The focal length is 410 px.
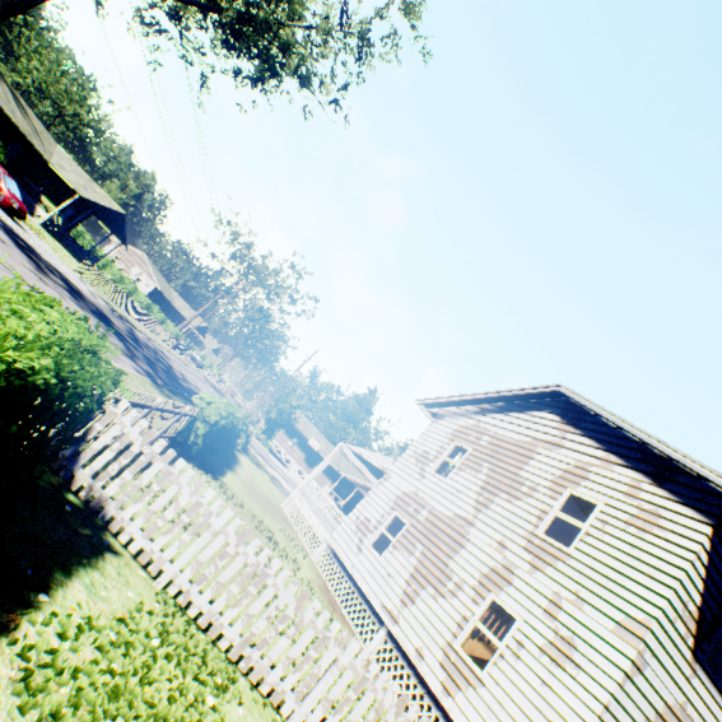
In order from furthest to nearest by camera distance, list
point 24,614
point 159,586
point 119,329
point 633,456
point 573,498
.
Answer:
point 119,329, point 573,498, point 633,456, point 159,586, point 24,614

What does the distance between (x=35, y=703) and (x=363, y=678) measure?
409 centimetres

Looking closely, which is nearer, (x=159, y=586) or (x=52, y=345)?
(x=52, y=345)

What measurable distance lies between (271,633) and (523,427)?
447 inches

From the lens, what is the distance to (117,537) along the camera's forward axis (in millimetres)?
5500

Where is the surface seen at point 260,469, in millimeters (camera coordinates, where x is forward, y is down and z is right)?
(25967, 6898, -6460)

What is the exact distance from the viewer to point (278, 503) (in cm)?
2047

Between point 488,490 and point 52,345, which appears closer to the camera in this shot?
point 52,345

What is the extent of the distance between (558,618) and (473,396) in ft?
27.8

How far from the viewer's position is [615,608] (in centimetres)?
893

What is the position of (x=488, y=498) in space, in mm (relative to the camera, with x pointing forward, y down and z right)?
(13117, 4306, 3964)

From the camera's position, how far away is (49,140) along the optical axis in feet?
127

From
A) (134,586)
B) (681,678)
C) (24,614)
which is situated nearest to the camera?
(24,614)

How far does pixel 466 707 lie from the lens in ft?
30.3

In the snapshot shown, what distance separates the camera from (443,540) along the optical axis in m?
12.9

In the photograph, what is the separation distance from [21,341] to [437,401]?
16.5m

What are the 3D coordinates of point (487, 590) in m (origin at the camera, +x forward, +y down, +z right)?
(10.91, 5.93, 3.24)

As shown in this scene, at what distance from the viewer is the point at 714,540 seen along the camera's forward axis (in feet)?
29.8

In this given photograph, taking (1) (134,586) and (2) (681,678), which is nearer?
(1) (134,586)

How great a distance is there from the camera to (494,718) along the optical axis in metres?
8.77

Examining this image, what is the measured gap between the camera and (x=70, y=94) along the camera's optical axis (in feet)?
224

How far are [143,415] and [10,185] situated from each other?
80.4 feet

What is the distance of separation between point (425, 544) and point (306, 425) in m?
50.0
